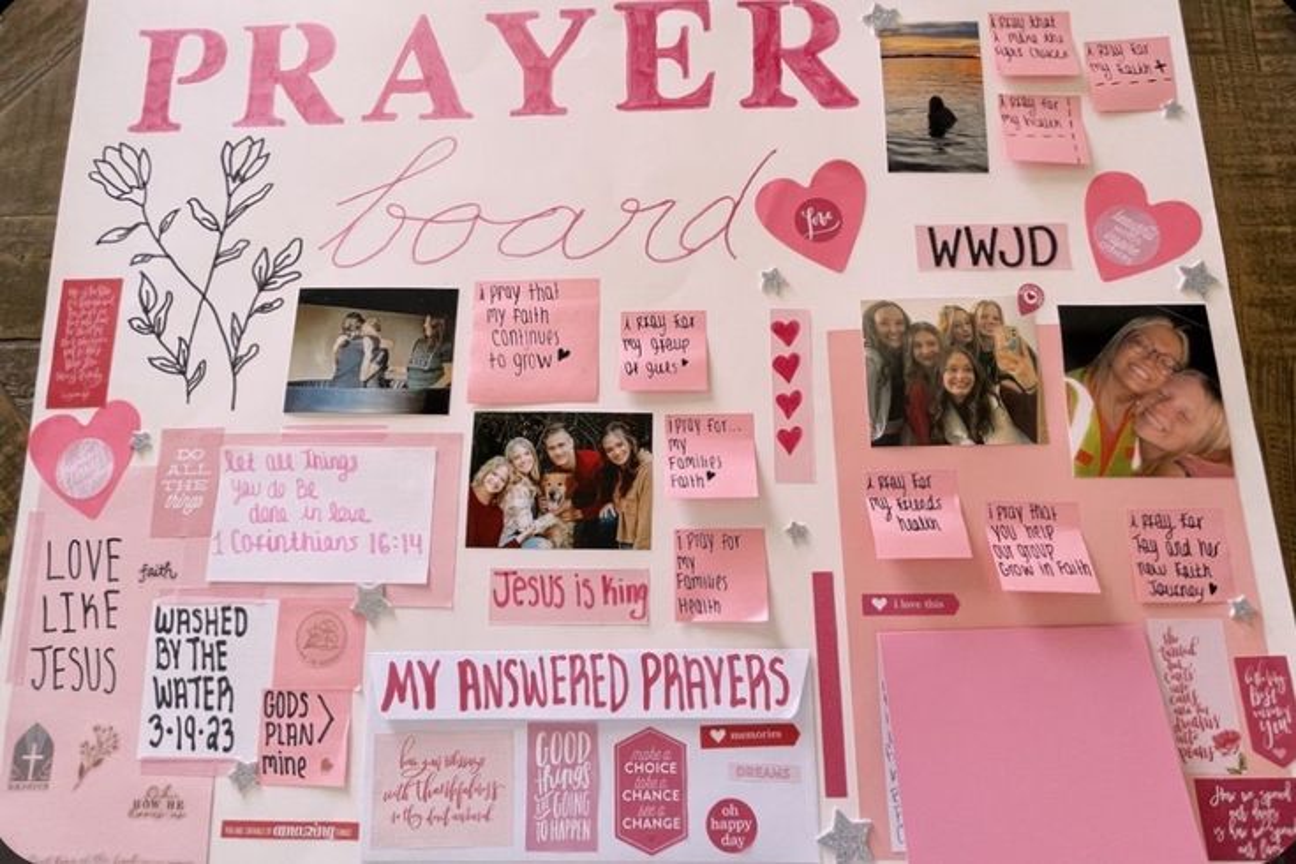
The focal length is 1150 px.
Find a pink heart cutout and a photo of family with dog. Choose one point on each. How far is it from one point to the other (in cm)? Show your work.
Pink heart cutout: pixel (1134, 226), depth: about 69.5 cm
Photo of family with dog: pixel (561, 482), depth: about 66.9 cm
Difference across the image: about 37.6 cm
Depth difference = 69.5 - 66.9 = 2.6 cm
Total distance = sqrt(difference across the image^2 + depth difference^2) = sqrt(37.6^2 + 2.6^2) = 37.7 cm
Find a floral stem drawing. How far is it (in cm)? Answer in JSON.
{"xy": [194, 265], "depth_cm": 71.0}
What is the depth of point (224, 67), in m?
0.74
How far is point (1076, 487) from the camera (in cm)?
66.3
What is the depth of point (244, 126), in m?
0.73
